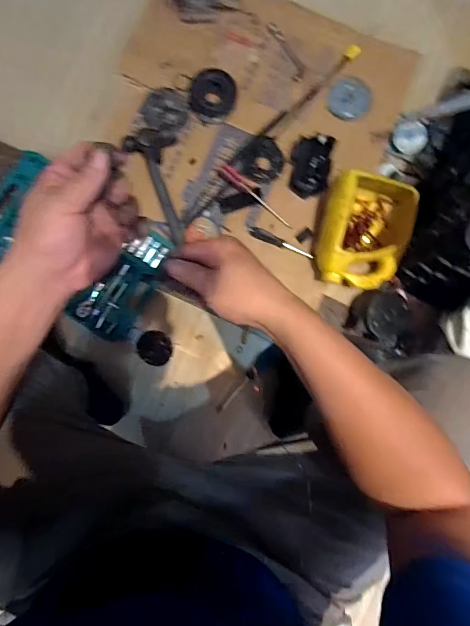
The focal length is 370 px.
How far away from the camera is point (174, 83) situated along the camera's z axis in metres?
0.90

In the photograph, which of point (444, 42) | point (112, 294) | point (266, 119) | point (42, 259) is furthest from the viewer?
point (444, 42)

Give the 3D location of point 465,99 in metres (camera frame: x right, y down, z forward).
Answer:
(0.444, -0.408, 0.753)

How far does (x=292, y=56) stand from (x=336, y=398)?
896 millimetres

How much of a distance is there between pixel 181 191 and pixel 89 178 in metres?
0.58

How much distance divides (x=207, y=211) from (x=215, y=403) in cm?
42.8

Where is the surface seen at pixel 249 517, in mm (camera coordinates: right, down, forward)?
(18, 258, 446)

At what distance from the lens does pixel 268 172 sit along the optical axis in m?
0.86

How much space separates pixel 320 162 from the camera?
0.83 meters

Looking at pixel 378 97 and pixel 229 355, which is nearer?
pixel 229 355

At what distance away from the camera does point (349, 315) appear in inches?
33.65

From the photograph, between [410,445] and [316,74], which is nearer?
[410,445]

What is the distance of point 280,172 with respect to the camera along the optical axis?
0.86m

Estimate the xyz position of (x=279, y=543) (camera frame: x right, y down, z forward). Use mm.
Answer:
(53, 279, 428)

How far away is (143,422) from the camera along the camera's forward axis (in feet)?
2.60

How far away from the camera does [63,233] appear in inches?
11.38

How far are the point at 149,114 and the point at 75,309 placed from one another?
0.47m

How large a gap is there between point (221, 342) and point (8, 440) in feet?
1.65

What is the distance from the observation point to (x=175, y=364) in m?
0.82

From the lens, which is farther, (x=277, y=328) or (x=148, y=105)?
(x=148, y=105)

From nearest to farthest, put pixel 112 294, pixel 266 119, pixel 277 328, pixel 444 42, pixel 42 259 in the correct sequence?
pixel 42 259
pixel 277 328
pixel 112 294
pixel 266 119
pixel 444 42

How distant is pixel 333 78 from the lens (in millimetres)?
915

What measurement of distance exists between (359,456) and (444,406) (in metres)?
0.12
